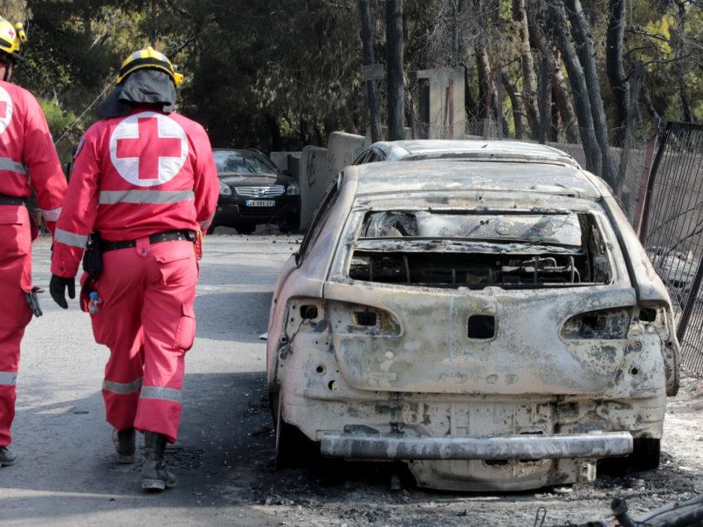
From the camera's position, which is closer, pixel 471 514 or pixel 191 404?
pixel 471 514

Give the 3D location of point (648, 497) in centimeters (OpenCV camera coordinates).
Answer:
(130, 103, 559)

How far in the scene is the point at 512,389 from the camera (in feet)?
17.3

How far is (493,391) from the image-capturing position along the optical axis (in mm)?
5261

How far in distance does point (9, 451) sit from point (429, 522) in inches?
85.0

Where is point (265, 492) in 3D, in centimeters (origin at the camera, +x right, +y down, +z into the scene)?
(-38, 101, 571)

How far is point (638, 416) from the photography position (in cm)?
539

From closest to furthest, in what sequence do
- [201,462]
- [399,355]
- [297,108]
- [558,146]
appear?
[399,355]
[201,462]
[558,146]
[297,108]

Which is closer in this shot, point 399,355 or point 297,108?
point 399,355

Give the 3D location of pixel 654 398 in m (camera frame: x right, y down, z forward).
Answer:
(1.28, 0.57, 5.39)

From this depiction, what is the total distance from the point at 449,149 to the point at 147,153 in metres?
2.10

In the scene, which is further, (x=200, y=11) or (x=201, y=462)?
(x=200, y=11)

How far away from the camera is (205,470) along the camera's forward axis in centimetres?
610

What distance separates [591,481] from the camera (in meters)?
5.70

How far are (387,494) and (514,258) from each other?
5.67ft

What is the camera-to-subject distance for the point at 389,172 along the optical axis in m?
6.40

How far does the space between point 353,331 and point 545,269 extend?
5.25 ft

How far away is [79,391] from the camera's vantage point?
783 centimetres

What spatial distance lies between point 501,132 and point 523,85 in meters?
11.2

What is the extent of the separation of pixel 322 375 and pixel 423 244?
1007 millimetres

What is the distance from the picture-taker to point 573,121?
24900 millimetres

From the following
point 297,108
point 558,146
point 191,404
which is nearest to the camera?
point 191,404

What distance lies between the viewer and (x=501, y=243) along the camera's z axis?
20.3 feet
